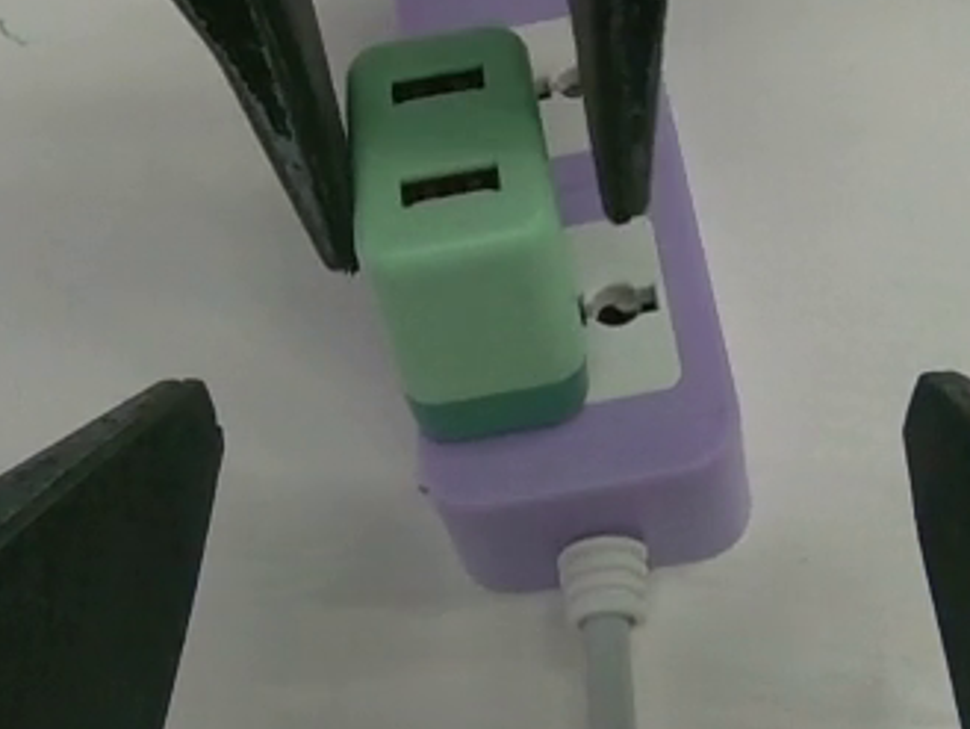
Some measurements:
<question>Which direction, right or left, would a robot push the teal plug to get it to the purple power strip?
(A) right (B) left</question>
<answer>(A)</answer>
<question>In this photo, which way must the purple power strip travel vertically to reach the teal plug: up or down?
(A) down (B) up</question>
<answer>(B)</answer>
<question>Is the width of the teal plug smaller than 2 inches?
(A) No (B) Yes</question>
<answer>(B)</answer>
